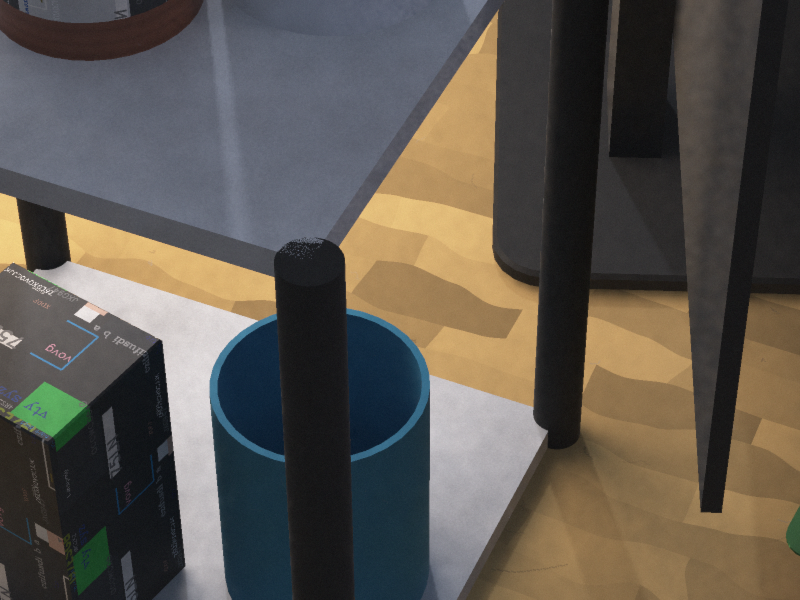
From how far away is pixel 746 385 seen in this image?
3.557 ft

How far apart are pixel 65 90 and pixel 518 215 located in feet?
1.364

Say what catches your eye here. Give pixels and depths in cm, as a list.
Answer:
- mug (376, 472): 90.5 cm

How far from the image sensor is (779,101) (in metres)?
1.208

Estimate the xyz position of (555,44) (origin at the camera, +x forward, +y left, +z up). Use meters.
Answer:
(0.911, -0.057, 0.094)

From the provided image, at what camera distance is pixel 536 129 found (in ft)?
3.916

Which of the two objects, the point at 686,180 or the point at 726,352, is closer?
the point at 726,352

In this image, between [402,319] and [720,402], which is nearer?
[720,402]

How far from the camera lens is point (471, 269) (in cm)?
113.8

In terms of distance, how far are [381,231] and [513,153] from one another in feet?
0.254

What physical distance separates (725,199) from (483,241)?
0.292 metres

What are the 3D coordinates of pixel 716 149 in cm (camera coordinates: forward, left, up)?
(91.0, -11.6, 5.5)

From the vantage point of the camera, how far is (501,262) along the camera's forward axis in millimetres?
1132

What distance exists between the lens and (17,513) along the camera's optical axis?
916 millimetres

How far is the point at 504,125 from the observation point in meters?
1.196

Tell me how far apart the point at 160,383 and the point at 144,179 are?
19.6 cm

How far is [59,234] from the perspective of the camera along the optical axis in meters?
1.113

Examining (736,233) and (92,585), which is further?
(92,585)
